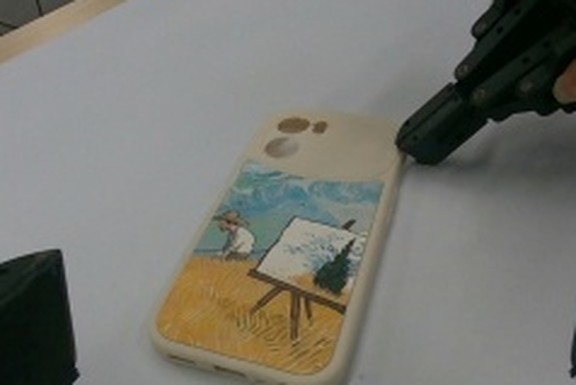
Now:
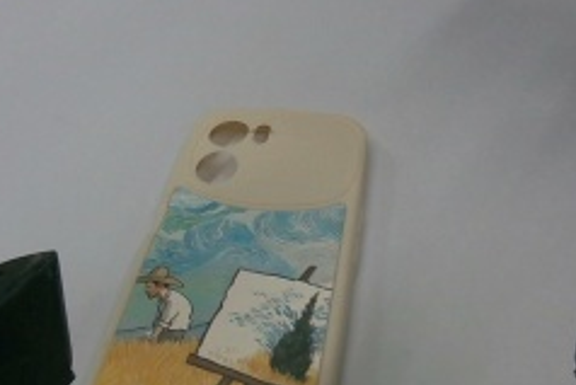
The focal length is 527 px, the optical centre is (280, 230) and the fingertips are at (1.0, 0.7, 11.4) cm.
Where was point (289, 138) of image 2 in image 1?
[342, 132]
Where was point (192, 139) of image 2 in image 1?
[262, 128]
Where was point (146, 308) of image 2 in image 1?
[219, 237]
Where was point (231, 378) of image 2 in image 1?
[282, 288]
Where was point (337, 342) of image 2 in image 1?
[369, 272]
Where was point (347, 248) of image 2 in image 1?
[382, 210]
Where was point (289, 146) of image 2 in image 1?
[341, 137]
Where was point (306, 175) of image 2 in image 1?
[352, 158]
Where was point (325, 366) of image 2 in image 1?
[357, 287]
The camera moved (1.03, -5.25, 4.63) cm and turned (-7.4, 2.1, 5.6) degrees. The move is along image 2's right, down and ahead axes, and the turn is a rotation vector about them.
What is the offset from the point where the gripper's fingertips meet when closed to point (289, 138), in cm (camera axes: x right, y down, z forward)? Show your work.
In image 1: (342, 132)
Lens distortion: small
With the camera's turn undone = (342, 132) rotated by (7.4, -2.1, -5.6) degrees = (311, 55)
Disparity in y = 55 - 138 = -83 px
Pixels from centre = 55 - 230 = -175 px
Depth = (focal length * move down - pixels from centre * move ahead) / disparity = (527 * (-5.25) - (-175) * 4.63) / (-83) = (-2766.75 - (-810.25)) / (-83) = -1956.5 / (-83) = 23.6 cm
Right of the camera = (x - centre x) * depth / focal length = (289 - 280) * 23.6 / 527 = 0.4 cm
Down from the camera = (y - centre y) * depth / focal length = (138 - 230) * 23.6 / 527 = -4.1 cm
From the fingertips = (right, down, depth) - fingertips = (0.4, -4.1, 23.6) - (1.0, 0.7, 11.4) = (-0.6, -4.8, 12.2) cm
Between the fingers? no
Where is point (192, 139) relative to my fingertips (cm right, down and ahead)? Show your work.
In image 1: (262, 128)
Lens distortion: small
With the camera's turn undone = (262, 128) rotated by (7.4, -2.1, -5.6) degrees = (228, 58)
Disparity in y = 58 - 139 = -81 px
Pixels from centre = 58 - 230 = -172 px
Depth = (focal length * move down - pixels from centre * move ahead) / disparity = (527 * (-5.25) - (-172) * 4.63) / (-81) = (-2766.75 - (-796.36)) / (-81) = -1970.39 / (-81) = 24.3 cm
Right of the camera = (x - centre x) * depth / focal length = (192 - 280) * 24.3 / 527 = -4.1 cm
Down from the camera = (y - centre y) * depth / focal length = (139 - 230) * 24.3 / 527 = -4.2 cm
From the fingertips = (right, down, depth) - fingertips = (-4.1, -4.2, 24.3) - (1.0, 0.7, 11.4) = (-5.1, -4.9, 12.9) cm
Between the fingers? no
